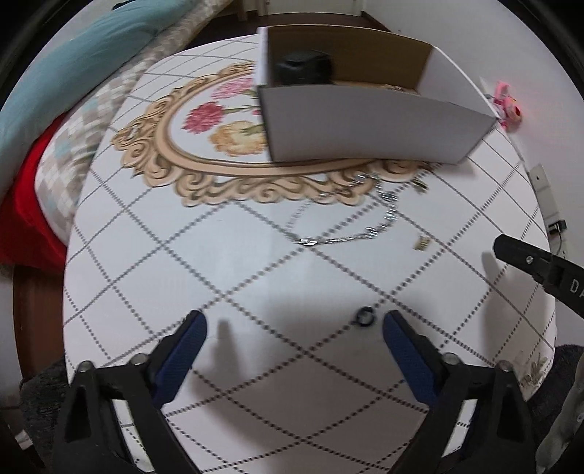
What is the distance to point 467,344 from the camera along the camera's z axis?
12.0 cm

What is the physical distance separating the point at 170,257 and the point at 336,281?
116 mm

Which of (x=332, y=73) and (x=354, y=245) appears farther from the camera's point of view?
(x=332, y=73)

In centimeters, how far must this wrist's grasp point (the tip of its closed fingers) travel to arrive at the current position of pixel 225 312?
4.3

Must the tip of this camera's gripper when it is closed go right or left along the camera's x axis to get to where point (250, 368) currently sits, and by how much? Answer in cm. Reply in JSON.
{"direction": "left", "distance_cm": 2.7}

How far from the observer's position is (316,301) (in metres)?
0.134

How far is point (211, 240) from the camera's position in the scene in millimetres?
146

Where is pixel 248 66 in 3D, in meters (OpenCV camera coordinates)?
(-0.055, -0.223, 0.204)

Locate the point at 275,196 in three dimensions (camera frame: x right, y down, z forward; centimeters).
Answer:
(-1.3, -3.6, 15.3)

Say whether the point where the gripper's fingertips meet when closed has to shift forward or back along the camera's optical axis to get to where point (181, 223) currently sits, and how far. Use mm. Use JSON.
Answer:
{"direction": "forward", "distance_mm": 20}

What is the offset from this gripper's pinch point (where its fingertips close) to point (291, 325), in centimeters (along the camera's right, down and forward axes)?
(-0.1, 1.3, 0.0)

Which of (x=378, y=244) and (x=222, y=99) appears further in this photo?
(x=222, y=99)

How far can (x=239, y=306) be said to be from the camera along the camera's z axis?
13.5 centimetres

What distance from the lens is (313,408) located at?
11.6cm

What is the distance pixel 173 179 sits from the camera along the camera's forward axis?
6.34 inches

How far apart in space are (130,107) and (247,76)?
0.170 metres

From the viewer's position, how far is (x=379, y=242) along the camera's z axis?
0.143 metres

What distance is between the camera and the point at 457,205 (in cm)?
14.9

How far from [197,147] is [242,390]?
0.192m

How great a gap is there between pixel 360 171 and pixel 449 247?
0.295ft

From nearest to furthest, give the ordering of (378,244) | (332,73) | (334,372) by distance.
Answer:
(334,372)
(378,244)
(332,73)

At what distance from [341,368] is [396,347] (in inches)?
1.80

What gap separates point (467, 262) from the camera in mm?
136

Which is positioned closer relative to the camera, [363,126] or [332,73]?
[363,126]

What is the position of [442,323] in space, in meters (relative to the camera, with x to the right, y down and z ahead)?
(0.105, 0.054, 0.126)

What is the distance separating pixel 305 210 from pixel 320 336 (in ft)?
0.270

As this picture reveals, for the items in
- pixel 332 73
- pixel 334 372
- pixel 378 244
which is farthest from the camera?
pixel 332 73
